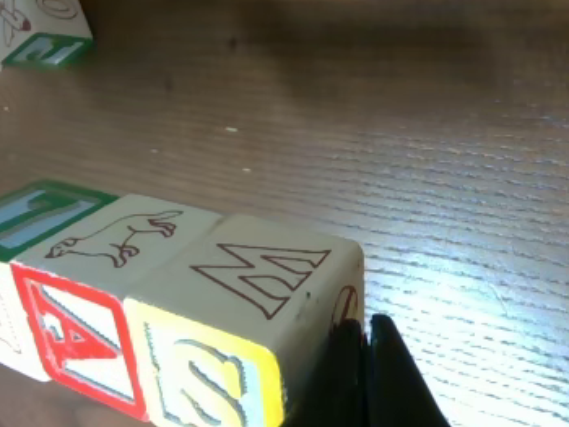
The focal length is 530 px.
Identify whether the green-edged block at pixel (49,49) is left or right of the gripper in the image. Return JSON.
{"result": "left"}

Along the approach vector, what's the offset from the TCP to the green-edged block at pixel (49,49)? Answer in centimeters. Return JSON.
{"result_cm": 16.2}

